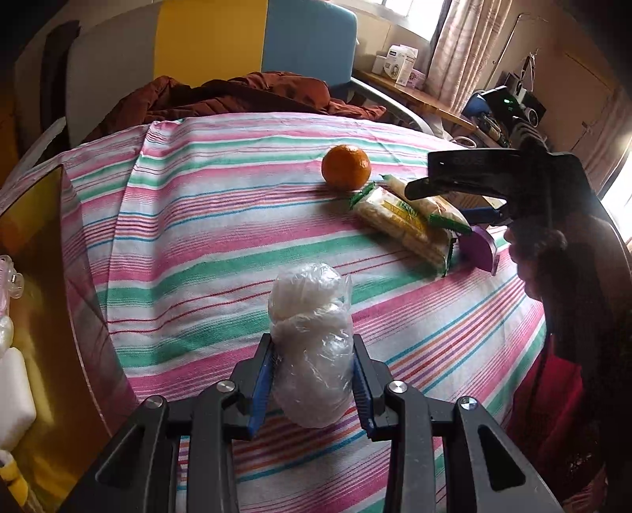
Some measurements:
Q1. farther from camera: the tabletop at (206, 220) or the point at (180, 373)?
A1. the tabletop at (206, 220)

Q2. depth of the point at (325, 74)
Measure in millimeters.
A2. 770 millimeters

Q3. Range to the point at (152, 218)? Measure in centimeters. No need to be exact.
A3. 18 centimeters

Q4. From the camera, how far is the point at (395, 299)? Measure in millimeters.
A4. 177 millimeters

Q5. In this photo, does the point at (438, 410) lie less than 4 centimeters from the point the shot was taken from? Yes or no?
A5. no

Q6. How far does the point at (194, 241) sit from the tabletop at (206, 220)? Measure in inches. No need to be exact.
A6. 1 inch

